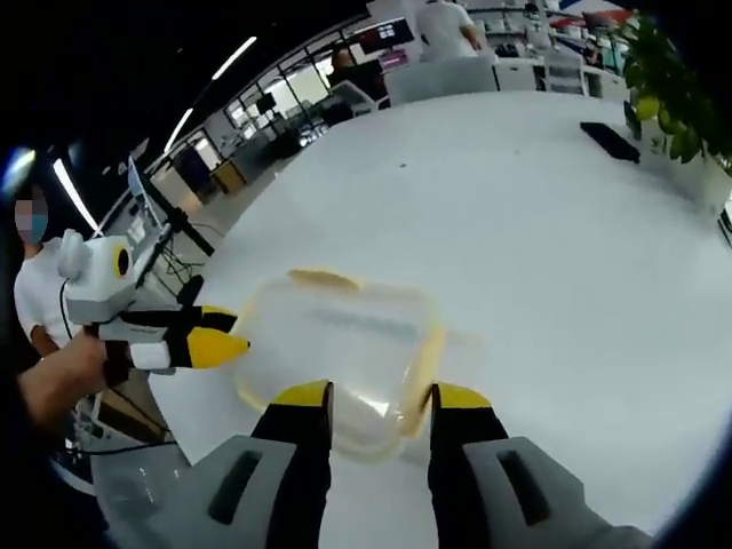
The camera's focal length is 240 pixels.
how far the container at (342,336) from the point at (509,332)
Give it in m. Format: JSON -> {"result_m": 0.155}
What's the range from the camera to the container at (342,336) (m)? Format: JSON -> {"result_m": 0.233}
farther from camera: the point at (410,363) than the point at (427,275)? Format: JSON -> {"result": false}
From where the camera is, is the point at (373,215) the more distant one compared to the point at (259,130)? Format: JSON -> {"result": false}
how far away is the point at (509,332) from the camera in this shot
Give it in m. Format: JSON -> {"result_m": 0.175}
